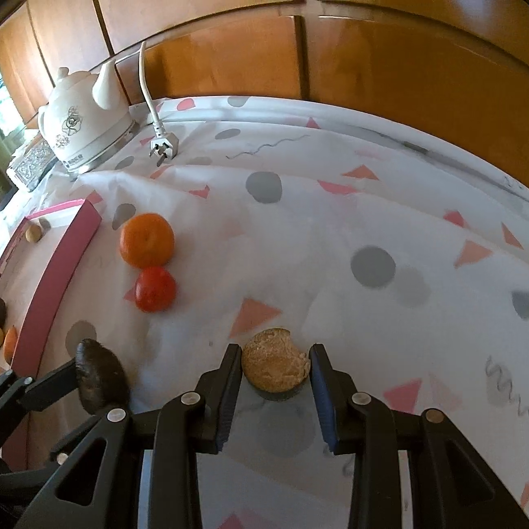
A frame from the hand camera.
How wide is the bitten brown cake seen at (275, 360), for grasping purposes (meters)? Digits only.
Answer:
0.03
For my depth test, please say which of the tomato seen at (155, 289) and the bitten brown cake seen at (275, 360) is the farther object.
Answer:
tomato
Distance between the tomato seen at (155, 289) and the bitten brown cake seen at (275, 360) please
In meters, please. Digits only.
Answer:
0.08
